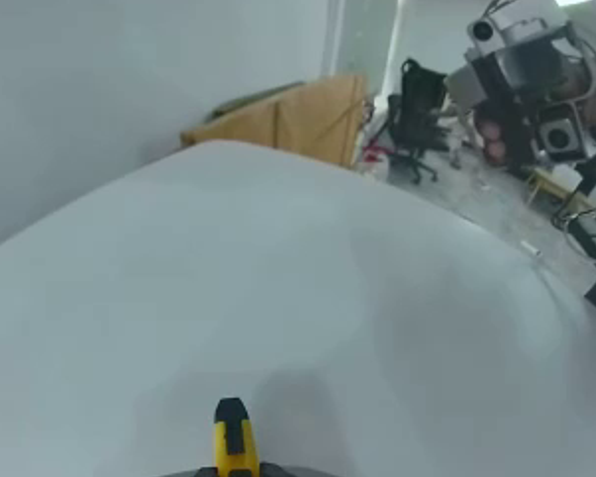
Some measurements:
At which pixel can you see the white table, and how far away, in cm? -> (183,309), 16.8 cm
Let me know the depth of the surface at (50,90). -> roughly 30.7 cm
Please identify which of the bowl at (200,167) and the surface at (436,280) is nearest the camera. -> not in frame
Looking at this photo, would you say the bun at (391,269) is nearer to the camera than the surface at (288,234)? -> not found
